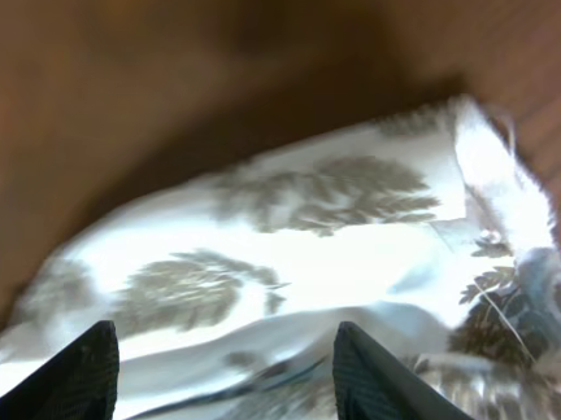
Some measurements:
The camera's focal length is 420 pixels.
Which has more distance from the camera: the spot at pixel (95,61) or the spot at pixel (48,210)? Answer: spot at pixel (48,210)
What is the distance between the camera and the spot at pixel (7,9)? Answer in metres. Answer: 0.17
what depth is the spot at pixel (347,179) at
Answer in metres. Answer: 0.15
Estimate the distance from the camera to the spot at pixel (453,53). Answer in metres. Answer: 0.14
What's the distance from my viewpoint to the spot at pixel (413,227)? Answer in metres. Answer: 0.15
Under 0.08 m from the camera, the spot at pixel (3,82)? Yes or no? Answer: no
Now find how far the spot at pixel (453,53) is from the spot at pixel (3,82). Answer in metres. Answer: 0.19
